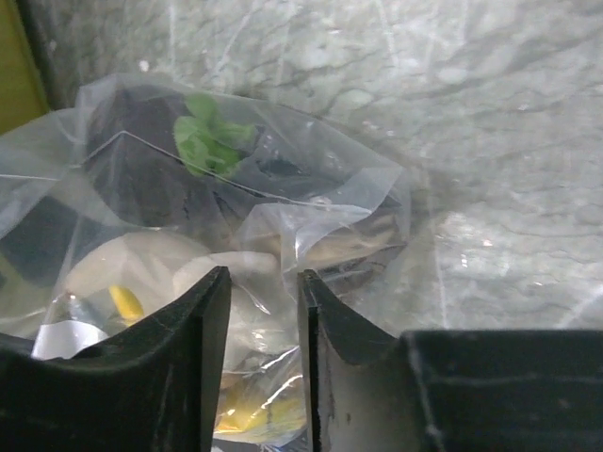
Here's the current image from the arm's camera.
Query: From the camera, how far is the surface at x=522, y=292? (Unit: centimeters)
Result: around 16.0 centimeters
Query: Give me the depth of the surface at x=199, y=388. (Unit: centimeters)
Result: around 8.7 centimeters
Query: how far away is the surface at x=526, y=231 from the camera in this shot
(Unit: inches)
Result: around 5.9 inches
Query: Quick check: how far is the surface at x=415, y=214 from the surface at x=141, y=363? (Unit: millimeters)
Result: around 137 millimeters
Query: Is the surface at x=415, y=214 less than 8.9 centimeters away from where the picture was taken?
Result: no
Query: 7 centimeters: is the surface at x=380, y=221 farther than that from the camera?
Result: yes
